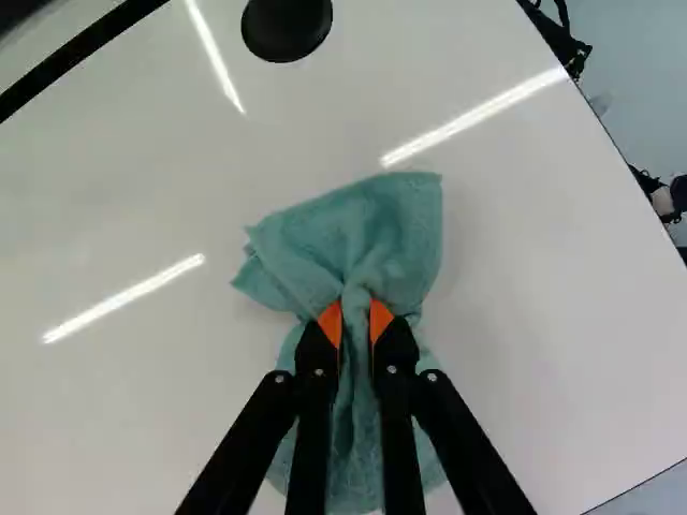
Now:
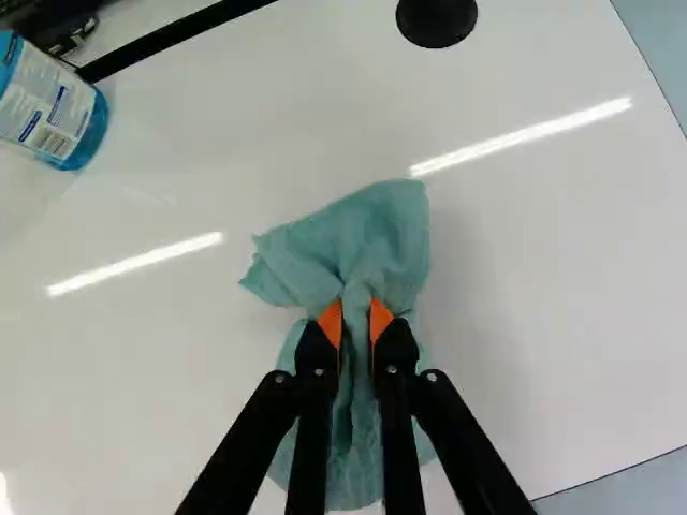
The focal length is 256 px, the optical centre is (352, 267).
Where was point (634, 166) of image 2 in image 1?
[530, 146]
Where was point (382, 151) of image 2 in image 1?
[243, 170]
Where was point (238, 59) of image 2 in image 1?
[85, 90]
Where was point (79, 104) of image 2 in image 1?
out of view
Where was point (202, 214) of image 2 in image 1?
[65, 268]
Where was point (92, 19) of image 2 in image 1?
out of view
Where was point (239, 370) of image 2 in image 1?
[123, 436]
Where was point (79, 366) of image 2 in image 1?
out of view
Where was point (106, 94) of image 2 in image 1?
out of view
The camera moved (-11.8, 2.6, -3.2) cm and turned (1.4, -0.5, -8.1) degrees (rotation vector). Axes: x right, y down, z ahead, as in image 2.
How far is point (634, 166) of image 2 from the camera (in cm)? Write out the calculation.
Same point in image 1: (530, 146)
Lens distortion: too large to triangulate
Depth: about 24.4 cm
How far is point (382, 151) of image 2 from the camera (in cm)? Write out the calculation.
Same point in image 1: (243, 170)
Lens distortion: small
Without the rotation = (243, 170) rotated by (-1.4, 0.5, 8.1) degrees = (261, 163)
Shift in x = 261 - 382 = -121 px
Pixels from centre = 261 - 352 = -91 px
Depth = (focal length * move right - pixels from centre * move ahead) / shift = (256 * (-11.8) - (-91) * (-3.2)) / (-121) = (-3020.8 - 291.2) / (-121) = -3312 / (-121) = 27.4 cm
